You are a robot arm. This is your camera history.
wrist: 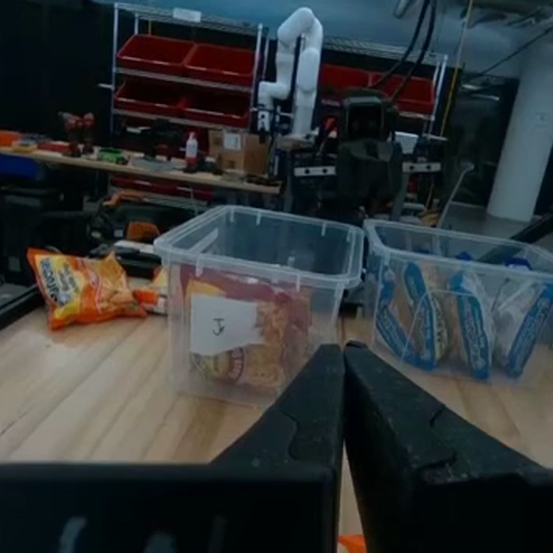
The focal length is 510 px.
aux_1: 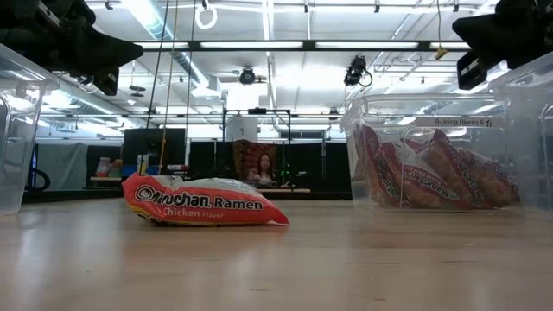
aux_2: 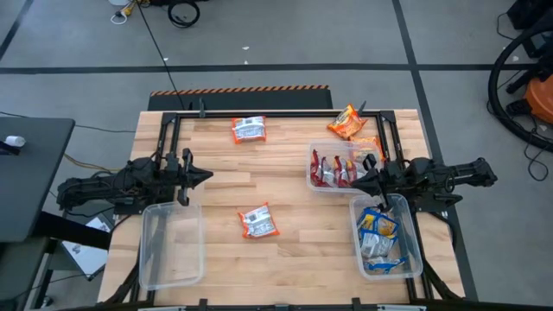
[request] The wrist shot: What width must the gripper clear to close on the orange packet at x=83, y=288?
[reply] The orange packet at x=83, y=288: about 10.6 cm.
